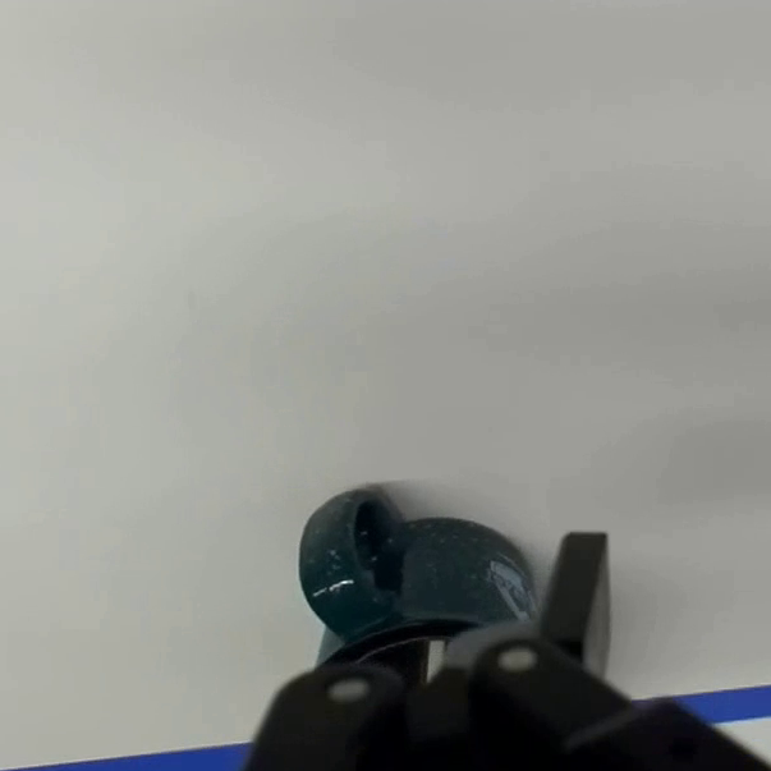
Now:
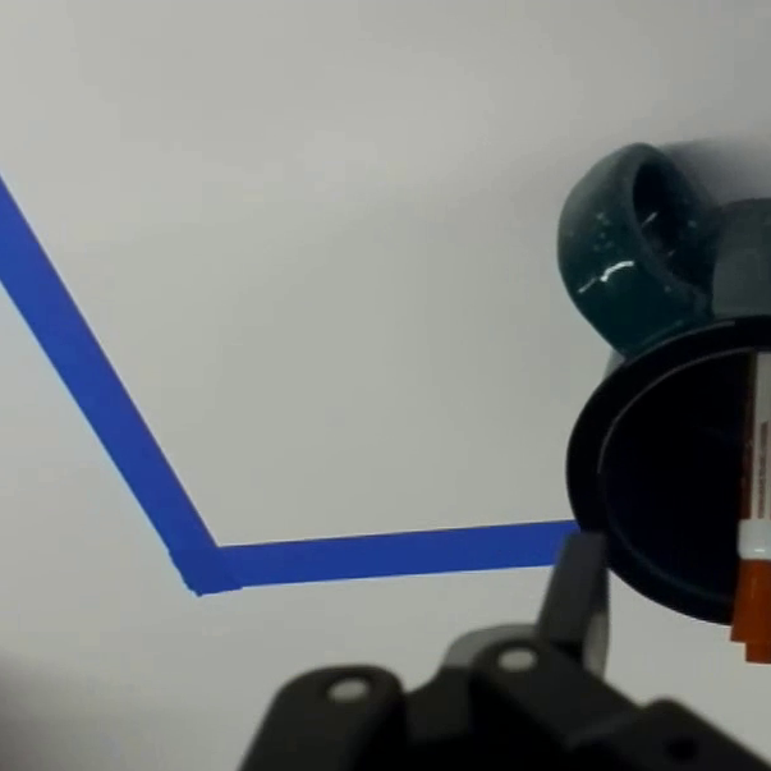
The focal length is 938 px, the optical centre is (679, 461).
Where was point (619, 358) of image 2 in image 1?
[338, 640]
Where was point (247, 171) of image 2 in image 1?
[35, 481]
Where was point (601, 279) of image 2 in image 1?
[329, 589]
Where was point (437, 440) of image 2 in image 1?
[163, 680]
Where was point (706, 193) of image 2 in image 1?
[399, 514]
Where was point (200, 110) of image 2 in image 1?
[4, 438]
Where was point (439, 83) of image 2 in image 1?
[209, 435]
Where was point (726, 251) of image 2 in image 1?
[412, 563]
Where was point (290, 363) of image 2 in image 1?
[38, 621]
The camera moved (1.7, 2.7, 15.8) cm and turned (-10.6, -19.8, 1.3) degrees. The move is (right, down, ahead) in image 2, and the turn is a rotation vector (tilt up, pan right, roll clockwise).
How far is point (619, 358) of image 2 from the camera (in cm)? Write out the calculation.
Same point in image 1: (338, 640)
Lens distortion: small
Without the rotation = (338, 640) rotated by (10.6, 19.8, -1.3) degrees = (682, 461)
Parallax in y = 461 - 358 = 103 px
Pixels from centre = 461 - 461 = 0 px
Depth = (focal length * move down - pixels from centre * move ahead) / parallax = (938 * 2.7 - 0 * 15.8) / 103 = (2532.6 - 0) / 103 = 2532.6 / 103 = 24.6 cm
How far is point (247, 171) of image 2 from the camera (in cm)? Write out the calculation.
Same point in image 1: (35, 481)
Lens distortion: small
Without the rotation = (35, 481) rotated by (10.6, 19.8, -1.3) degrees = (428, 324)
Parallax in x = 428 - 247 = 181 px
Pixels from centre = 428 - 679 = -251 px
Depth = (focal length * move right - pixels from centre * move ahead) / parallax = (938 * 1.7 - (-251) * 15.8) / 181 = (1594.6 - (-3965.8)) / 181 = 5560.4 / 181 = 30.7 cm
